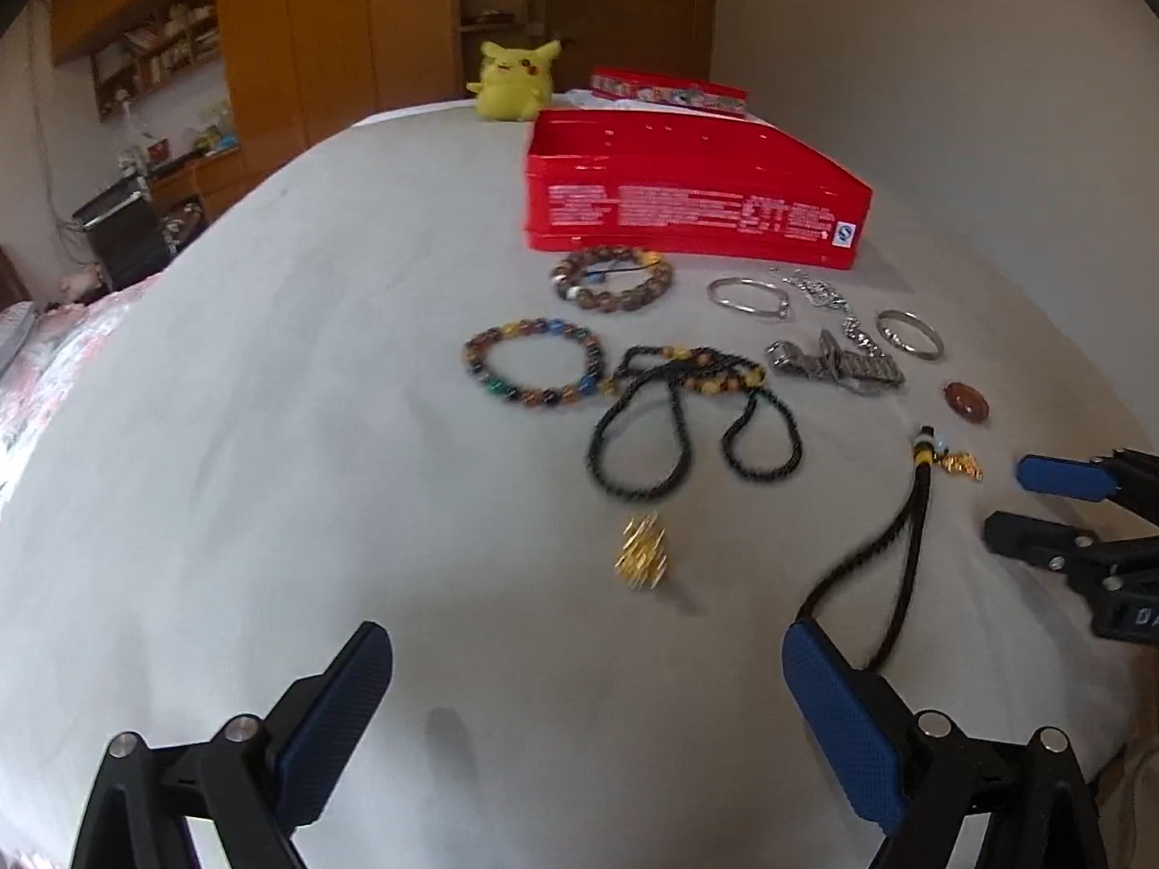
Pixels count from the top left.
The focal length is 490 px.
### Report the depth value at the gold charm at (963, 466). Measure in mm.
184 mm

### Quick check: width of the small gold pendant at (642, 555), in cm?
1.5 cm

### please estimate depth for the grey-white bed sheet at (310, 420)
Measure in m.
0.193 m

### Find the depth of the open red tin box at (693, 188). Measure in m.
0.267 m

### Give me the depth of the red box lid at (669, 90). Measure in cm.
65.1 cm

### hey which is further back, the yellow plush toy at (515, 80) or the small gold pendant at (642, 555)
the yellow plush toy

